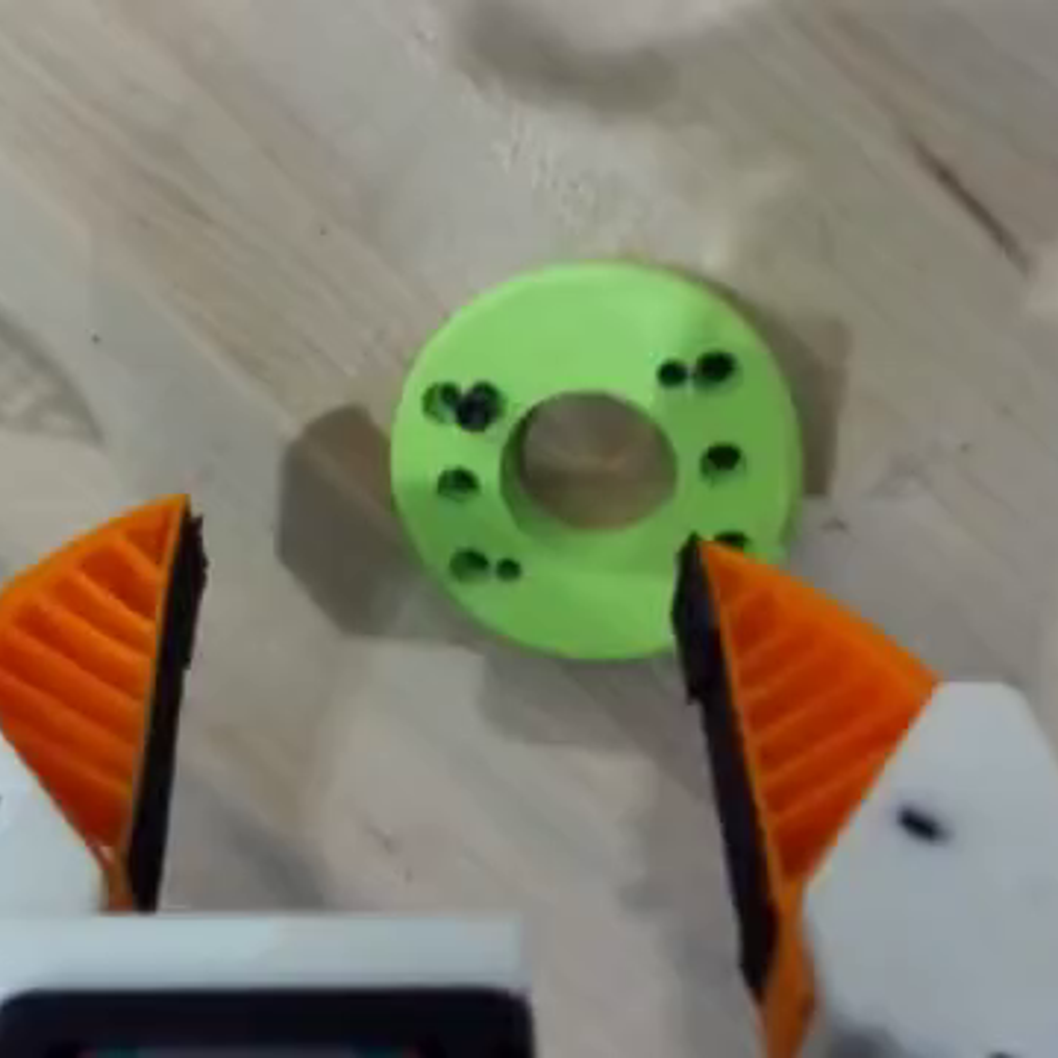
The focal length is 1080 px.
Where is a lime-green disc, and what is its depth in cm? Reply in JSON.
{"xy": [609, 327], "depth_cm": 22.4}
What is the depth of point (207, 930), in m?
0.111
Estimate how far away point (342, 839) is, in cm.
29.8
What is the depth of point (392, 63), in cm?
23.9
